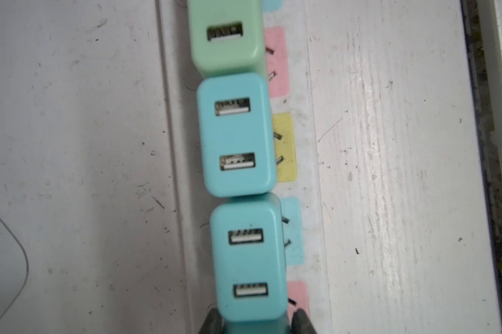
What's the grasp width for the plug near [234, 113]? About 1.0 inches.
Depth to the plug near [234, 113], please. About 3.4 inches.
